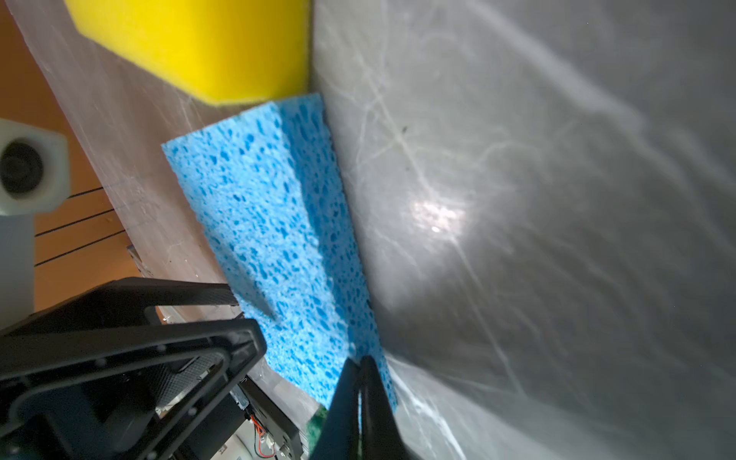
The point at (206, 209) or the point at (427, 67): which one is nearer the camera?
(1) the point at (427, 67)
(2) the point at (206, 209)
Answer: 1
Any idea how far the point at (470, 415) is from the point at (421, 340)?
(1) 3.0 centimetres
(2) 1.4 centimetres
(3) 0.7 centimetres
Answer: 1
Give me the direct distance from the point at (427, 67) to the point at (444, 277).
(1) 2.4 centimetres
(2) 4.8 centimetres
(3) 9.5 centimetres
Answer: 2
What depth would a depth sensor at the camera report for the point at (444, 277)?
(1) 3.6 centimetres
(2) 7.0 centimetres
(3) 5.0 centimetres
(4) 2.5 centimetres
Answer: 2
